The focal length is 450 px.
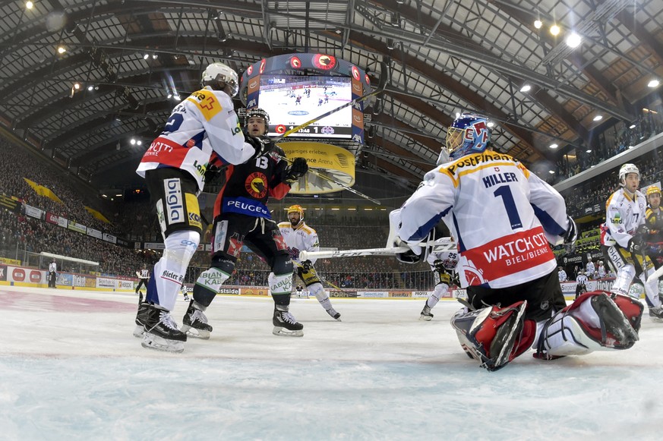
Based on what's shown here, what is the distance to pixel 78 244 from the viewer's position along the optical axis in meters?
27.7

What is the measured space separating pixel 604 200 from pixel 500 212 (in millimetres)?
20933

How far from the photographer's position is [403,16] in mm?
16562

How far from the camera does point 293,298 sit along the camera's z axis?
19.6m

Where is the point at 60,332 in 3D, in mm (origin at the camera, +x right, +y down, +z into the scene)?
(-1739, 721, 2916)

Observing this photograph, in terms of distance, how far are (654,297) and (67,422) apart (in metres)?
5.87

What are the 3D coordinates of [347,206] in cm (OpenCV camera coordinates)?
(128, -116, 3659)

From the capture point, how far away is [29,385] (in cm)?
142

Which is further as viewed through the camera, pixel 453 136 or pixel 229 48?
pixel 229 48

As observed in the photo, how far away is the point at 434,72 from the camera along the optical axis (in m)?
21.1

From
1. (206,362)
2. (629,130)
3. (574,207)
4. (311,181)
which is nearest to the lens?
(206,362)

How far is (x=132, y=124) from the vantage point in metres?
33.2

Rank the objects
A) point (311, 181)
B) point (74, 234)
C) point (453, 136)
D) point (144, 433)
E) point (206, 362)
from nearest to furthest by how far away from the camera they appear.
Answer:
point (144, 433) < point (206, 362) < point (453, 136) < point (311, 181) < point (74, 234)

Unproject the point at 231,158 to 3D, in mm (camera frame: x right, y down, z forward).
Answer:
(-663, -412, 3006)

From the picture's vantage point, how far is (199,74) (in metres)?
25.5

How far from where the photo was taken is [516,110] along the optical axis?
21.9m

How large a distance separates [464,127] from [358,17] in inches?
734

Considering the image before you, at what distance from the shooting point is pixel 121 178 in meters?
37.7

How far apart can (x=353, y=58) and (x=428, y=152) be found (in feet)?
30.2

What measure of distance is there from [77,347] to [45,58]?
25.4 m

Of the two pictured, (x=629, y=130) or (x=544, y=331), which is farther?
(x=629, y=130)

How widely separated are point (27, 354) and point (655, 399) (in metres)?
2.38

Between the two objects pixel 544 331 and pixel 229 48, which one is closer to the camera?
pixel 544 331
